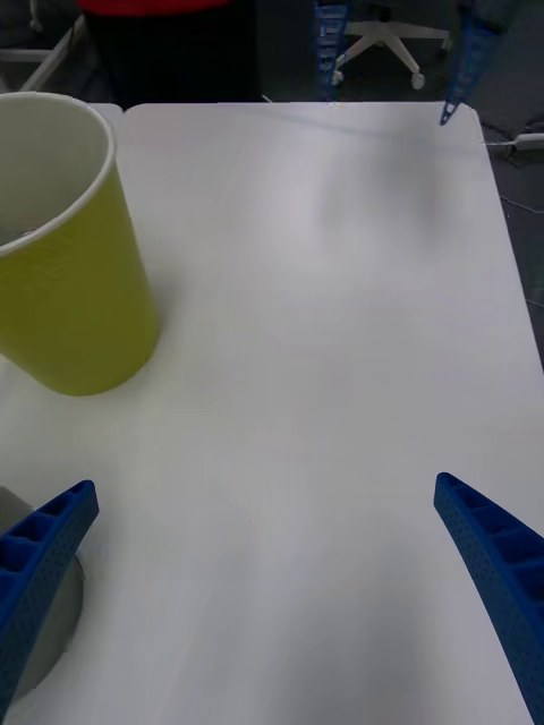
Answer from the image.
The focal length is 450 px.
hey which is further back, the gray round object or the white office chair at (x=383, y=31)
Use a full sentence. Seen from the camera, of the gray round object and the white office chair at (x=383, y=31) the further one is the white office chair.
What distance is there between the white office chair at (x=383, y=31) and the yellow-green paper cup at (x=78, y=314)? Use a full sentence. A straight line from the white office chair at (x=383, y=31) to the yellow-green paper cup at (x=78, y=314) would be 2500 mm long.
